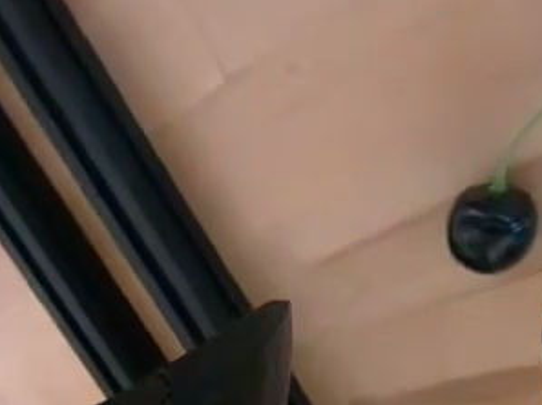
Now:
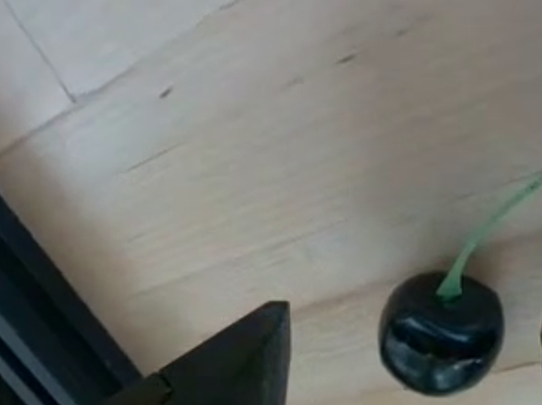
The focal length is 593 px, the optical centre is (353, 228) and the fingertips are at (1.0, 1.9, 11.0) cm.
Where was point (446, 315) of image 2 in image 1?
[496, 203]
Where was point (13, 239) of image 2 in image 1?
[172, 197]
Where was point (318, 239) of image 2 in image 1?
[396, 173]
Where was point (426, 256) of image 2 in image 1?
[476, 175]
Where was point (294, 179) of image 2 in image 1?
[379, 126]
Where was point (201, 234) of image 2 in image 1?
[310, 177]
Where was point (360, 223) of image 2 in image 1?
[426, 157]
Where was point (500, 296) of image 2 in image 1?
[535, 202]
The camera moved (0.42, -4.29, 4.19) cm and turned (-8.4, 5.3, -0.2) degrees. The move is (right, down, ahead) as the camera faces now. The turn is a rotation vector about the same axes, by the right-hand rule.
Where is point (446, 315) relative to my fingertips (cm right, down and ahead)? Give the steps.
In image 1: (496, 203)
Lens distortion: small
Corrected for the turn = (496, 203) rotated by (8.4, -5.3, 0.2) degrees = (441, 116)
Parallax in y = 116 - 315 = -199 px
Pixels from centre = 116 - 228 = -112 px
Depth = (focal length × move down - pixels from centre × move ahead) / parallax = (593 × (-4.29) - (-112) × 4.19) / (-199) = (-2543.97 - (-469.28)) / (-199) = -2074.69 / (-199) = 10.4 cm
Right of the camera = (x - centre x) × depth / focal length = (446 - 353) × 10.4 / 593 = 1.6 cm
Down from the camera = (y - centre y) × depth / focal length = (315 - 228) × 10.4 / 593 = 1.5 cm
From the fingertips = (right, down, depth) - fingertips = (1.6, 1.5, 10.4) - (1.0, 1.9, 11.0) = (0.6, -0.4, -0.6) cm
Would the fingertips close on that exact spot? yes
